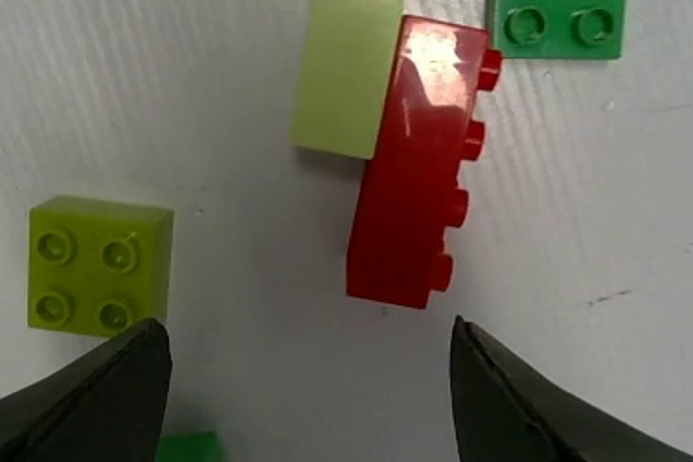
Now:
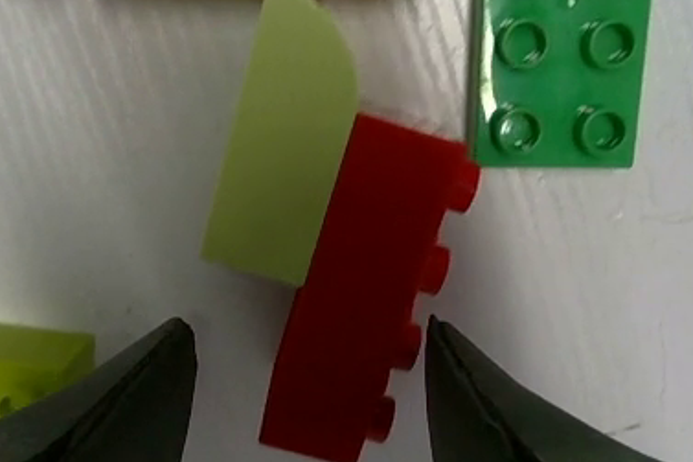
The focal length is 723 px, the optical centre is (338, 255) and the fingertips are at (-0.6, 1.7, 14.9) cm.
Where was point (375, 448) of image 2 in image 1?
[440, 295]
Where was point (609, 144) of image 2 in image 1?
[601, 37]
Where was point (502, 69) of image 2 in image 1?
out of view
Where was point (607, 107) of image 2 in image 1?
[599, 6]
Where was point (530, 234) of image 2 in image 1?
[539, 119]
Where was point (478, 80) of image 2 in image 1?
out of view
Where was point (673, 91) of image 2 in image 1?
out of view
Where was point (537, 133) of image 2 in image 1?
[543, 28]
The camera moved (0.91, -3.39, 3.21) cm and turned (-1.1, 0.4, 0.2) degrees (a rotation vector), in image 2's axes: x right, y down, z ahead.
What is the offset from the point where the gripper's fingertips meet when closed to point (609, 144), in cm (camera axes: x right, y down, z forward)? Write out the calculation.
Match in image 1: (601, 37)
Lens distortion: small
Without the rotation = (601, 37) rotated by (1.1, -0.4, -0.2) degrees = (596, 21)
Shift in y = 21 − 144 = -123 px
Pixels from centre = 21 − 255 = -234 px
Depth = (focal length × move down − pixels from centre × move ahead) ÷ shift = (723 × (-3.39) − (-234) × 3.21) ÷ (-123) = (-2450.97 − (-751.14)) ÷ (-123) = -1699.83 ÷ (-123) = 13.8 cm
Right of the camera = (x − centre x) × depth ÷ focal length = (609 − 338) × 13.8 ÷ 723 = 5.2 cm
Down from the camera = (y − centre y) × depth ÷ focal length = (144 − 255) × 13.8 ÷ 723 = -2.1 cm
Offset = (right, down, depth) − fingertips = (5.2, -2.1, 13.8) − (-0.6, 1.7, 14.9) = (5.8, -3.8, -1.1) cm
Between the fingers? no
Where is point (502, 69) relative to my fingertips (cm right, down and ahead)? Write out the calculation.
Match in image 1: out of view, so can't triangulate
Depth by eye ≈ 13.5 cm
Right of the camera = (x − centre x) × depth ÷ focal length = (502 − 338) × 13.5 ÷ 723 = 3.1 cm
Down from the camera = (y − centre y) × depth ÷ focal length = (69 − 255) × 13.5 ÷ 723 = -3.5 cm
Offset = (right, down, depth) − fingertips = (3.1, -3.5, 13.5) − (-0.6, 1.7, 14.9) = (3.7, -5.2, -1.4) cm
Between the fingers? no
